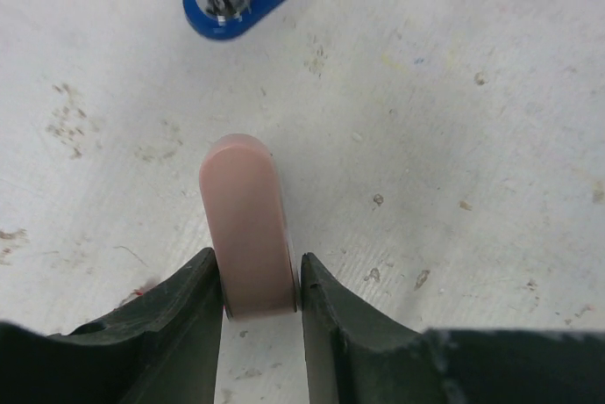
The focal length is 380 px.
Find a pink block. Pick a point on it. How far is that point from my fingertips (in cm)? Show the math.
Where the fingertips would meet: at (260, 258), depth ≈ 14.9 cm
Pink block: at (242, 211), depth ≈ 10.9 cm
Ahead = object depth - fingertip depth = 10.9 - 14.9 = -4.0 cm
Right of the fingertips ≈ -0.4 cm
Down from the fingertips ≈ -1.8 cm
Straight-line distance = √(ahead² + right² + down²) = √((-4.0)² + (-0.4)² + (-1.8)²) = 4.4 cm
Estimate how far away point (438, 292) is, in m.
0.188
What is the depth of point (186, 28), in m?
0.189
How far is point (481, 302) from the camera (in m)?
0.187
